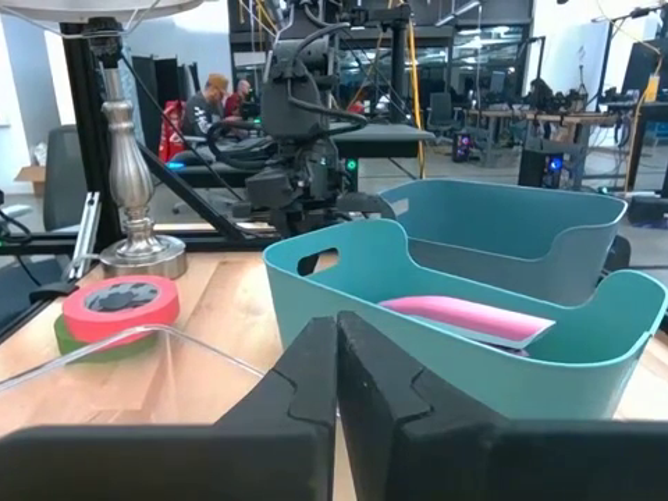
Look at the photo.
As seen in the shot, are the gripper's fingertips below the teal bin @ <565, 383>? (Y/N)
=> N
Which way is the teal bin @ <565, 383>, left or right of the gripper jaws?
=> Right
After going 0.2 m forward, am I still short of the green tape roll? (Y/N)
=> Y
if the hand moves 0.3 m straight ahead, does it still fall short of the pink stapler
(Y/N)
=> N
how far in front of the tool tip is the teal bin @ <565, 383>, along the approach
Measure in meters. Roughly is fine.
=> ~0.08 m
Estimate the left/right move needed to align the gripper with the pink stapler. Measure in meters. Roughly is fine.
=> 0.15 m right
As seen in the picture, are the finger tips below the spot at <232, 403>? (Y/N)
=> N
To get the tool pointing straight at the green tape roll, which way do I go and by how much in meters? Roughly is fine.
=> 0.24 m left and 0.19 m down
